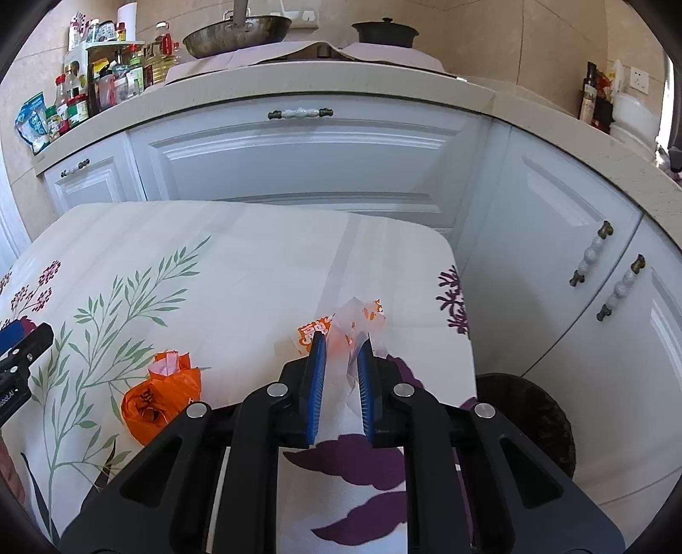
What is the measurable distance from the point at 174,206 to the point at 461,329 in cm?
36.4

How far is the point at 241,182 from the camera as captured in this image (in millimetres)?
498

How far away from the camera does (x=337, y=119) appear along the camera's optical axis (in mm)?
438

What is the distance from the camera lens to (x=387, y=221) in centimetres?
27.4

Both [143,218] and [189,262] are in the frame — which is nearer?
[189,262]

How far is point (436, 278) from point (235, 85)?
453mm

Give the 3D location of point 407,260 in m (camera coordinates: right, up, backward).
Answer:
(0.057, 0.013, -0.227)

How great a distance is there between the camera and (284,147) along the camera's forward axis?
462 millimetres

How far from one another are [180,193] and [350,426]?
58.2cm

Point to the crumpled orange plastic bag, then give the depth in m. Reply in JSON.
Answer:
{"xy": [160, 403], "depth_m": 0.091}

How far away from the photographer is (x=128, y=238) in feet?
0.797

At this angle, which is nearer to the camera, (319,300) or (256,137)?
(319,300)

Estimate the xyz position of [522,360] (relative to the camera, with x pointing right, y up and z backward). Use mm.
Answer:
(370, -175, -427)

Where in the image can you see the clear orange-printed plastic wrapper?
(356, 318)

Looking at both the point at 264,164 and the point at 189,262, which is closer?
the point at 189,262

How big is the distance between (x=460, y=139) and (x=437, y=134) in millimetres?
59

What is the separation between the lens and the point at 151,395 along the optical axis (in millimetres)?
91

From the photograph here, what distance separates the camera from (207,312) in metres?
0.175

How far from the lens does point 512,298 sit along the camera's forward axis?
46.8 centimetres
